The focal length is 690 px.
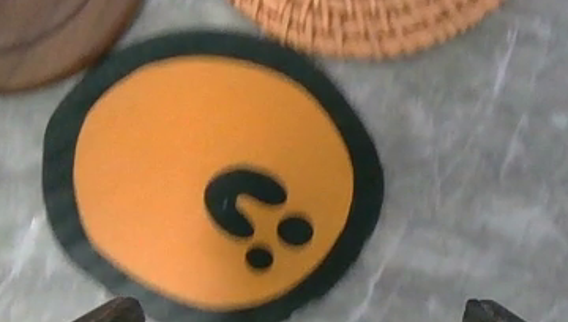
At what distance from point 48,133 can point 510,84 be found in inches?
4.93

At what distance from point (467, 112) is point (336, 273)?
5.6 cm

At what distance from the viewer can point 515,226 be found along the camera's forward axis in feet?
0.592

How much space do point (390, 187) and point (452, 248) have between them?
0.078 feet

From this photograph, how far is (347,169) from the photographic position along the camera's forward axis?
18.3 centimetres

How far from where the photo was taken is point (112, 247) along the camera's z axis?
0.621ft

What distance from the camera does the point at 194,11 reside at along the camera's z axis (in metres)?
0.190

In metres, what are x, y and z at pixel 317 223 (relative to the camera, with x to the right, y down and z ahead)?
(0.009, 0.017, 0.184)

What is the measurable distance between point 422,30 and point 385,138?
29 mm

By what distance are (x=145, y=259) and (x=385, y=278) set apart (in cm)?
6.6

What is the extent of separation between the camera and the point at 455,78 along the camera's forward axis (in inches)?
7.19

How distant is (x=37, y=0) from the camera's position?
0.188m

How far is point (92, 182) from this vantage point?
0.623ft

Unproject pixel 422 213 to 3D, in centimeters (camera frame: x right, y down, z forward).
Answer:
(3.7, 1.4, 18.3)

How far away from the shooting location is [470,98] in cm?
18.2

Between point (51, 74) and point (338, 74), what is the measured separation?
7.6cm

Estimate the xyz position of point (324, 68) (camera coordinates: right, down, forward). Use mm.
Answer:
(11, -24, 186)

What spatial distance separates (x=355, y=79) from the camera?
0.185 m
